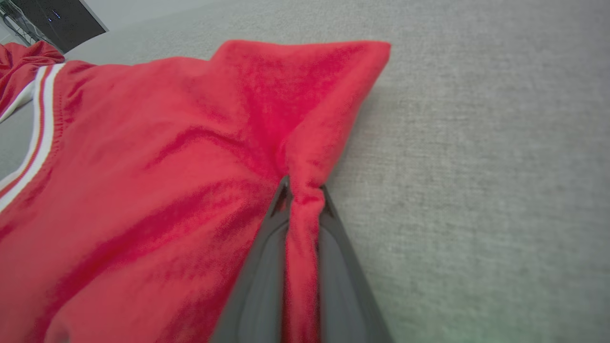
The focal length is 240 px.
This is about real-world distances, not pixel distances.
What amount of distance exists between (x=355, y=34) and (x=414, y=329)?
0.146 metres

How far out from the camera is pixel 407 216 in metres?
0.079

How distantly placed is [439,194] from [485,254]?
22 mm

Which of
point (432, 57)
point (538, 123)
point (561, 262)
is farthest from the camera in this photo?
point (432, 57)

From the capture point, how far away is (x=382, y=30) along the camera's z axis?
0.443 ft

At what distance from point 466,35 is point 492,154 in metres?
0.076

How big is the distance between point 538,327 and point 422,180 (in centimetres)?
5.0

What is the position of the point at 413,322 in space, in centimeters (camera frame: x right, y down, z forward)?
(3.1, 4.3, 6.4)

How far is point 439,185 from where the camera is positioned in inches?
3.18

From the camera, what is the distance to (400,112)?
0.327 ft

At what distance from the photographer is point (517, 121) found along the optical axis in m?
0.087

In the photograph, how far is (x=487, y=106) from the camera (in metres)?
0.093

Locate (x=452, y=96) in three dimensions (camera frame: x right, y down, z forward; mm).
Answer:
(64, -31, 99)

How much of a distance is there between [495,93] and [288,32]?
127mm

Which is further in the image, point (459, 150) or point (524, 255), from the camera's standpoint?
point (459, 150)

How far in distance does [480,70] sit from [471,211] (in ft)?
0.230

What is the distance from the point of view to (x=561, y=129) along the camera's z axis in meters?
0.081

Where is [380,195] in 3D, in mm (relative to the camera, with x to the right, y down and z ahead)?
(28, 10, 85)

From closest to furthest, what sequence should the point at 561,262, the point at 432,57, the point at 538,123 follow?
the point at 561,262
the point at 538,123
the point at 432,57

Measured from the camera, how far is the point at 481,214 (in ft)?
0.241

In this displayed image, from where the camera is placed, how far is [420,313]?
6.5 cm

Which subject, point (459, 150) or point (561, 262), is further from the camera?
point (459, 150)

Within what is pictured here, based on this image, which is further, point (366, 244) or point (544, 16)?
point (544, 16)
